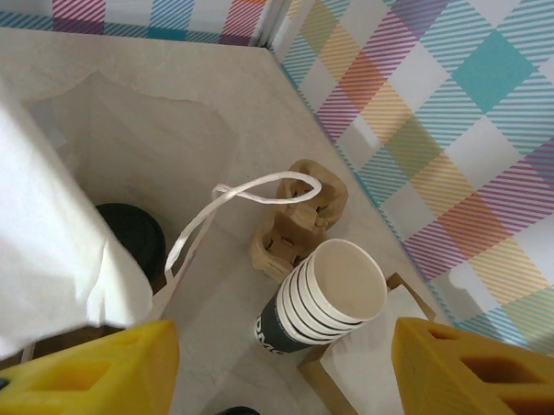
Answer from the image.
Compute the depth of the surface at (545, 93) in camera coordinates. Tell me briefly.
Somewhere near 492 millimetres.
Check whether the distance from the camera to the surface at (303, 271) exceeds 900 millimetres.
no
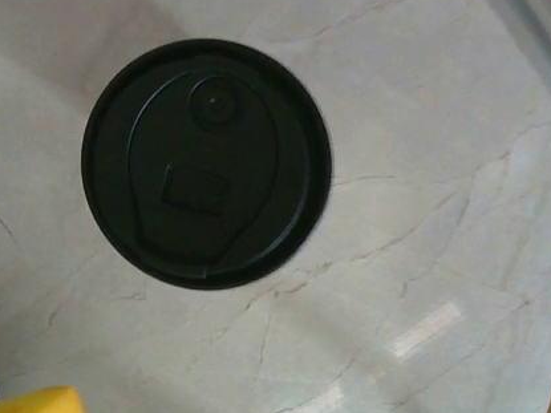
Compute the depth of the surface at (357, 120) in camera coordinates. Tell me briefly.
Somewhere near 293 millimetres.
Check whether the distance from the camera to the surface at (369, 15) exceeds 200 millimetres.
yes
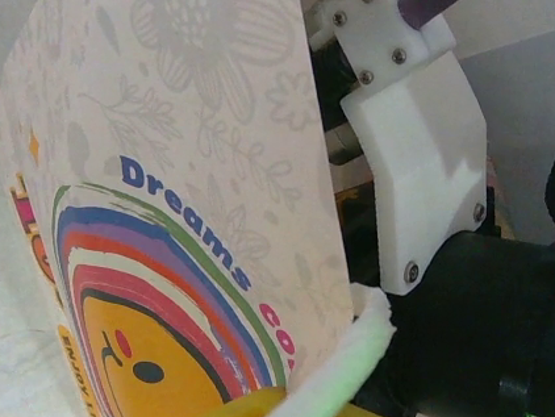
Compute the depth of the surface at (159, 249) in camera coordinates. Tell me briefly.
Somewhere near 133 millimetres.
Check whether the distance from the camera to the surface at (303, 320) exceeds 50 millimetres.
yes
